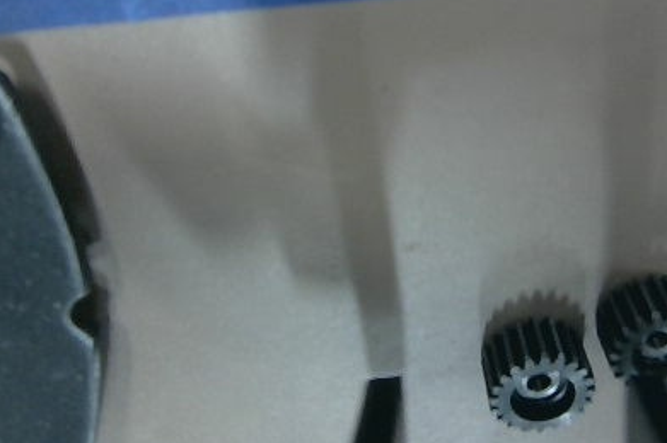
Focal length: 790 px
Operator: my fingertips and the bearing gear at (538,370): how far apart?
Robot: 0.6 in
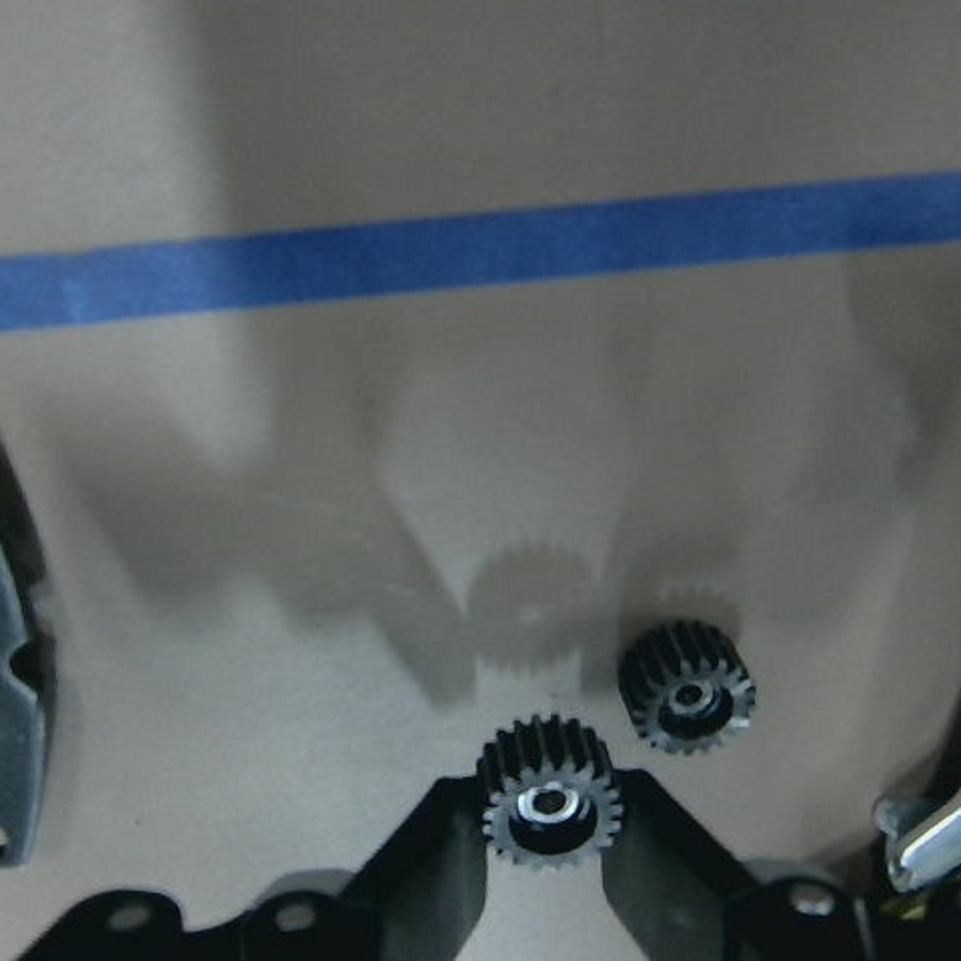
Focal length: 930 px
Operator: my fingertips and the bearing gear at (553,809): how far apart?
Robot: 0.7 in
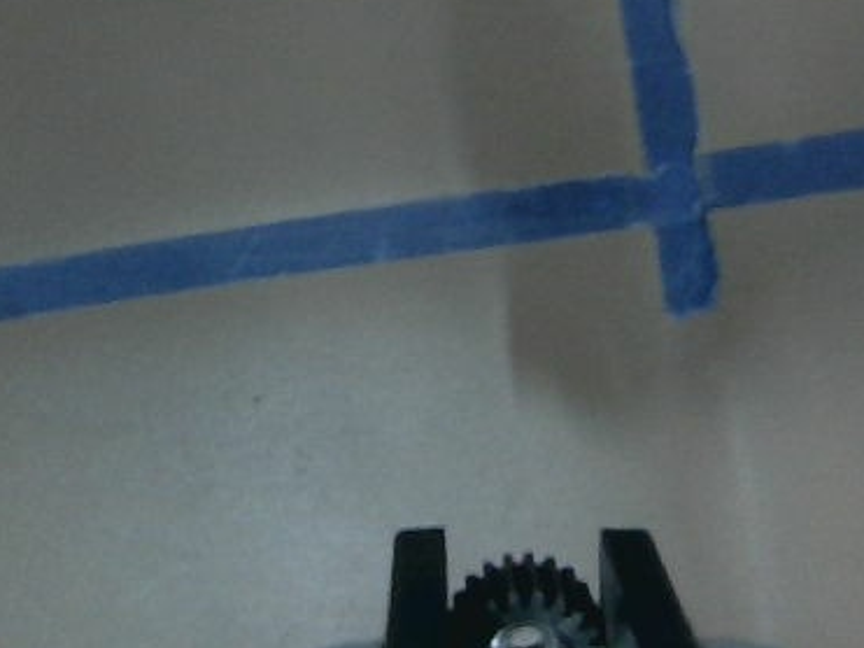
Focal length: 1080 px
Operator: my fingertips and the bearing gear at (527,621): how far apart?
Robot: 0.3 in
